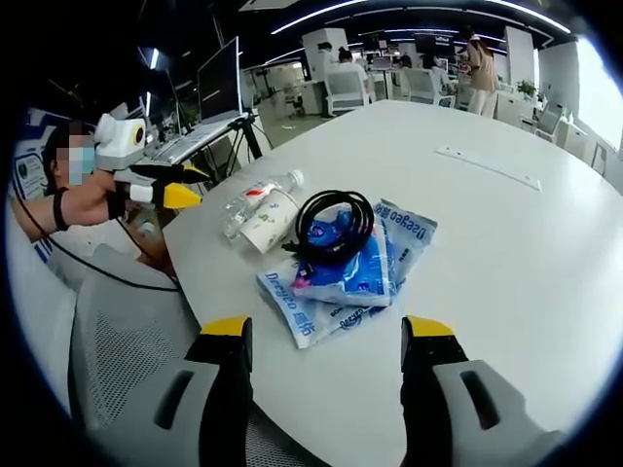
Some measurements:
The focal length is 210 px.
Measured end to end, the white paper cup at pixel <271, 221> is approximately 0.08 m.
The width across the white paper cup at pixel <271, 221> works out to 0.05 m.
The bottle at pixel <238, 209> lies at roughly 0.32 m from the camera.
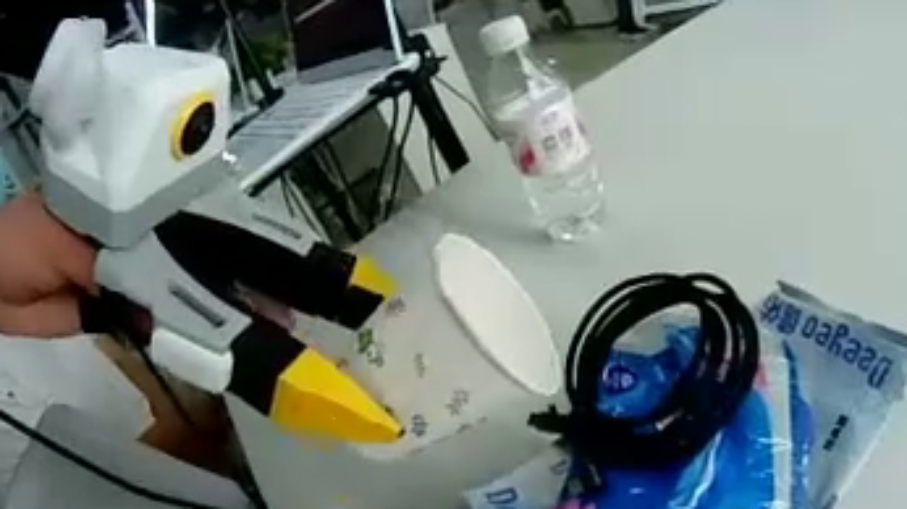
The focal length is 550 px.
The width across the bottle at pixel <530, 101> works out to 0.05 m.
The bottle at pixel <530, 101> lies at roughly 0.37 m from the camera.
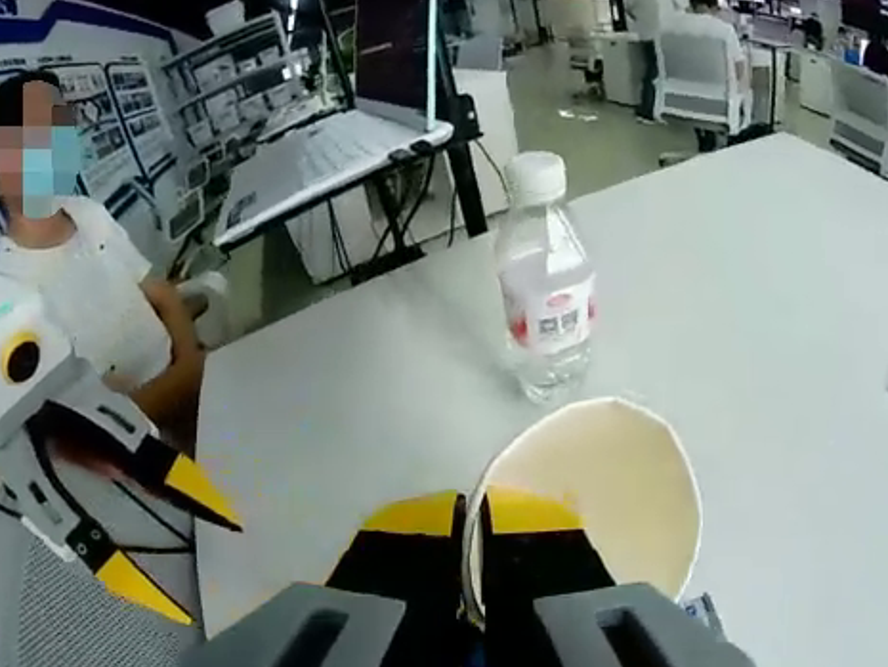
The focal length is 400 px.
The bottle at pixel <545, 272> lies at roughly 0.21 m from the camera.
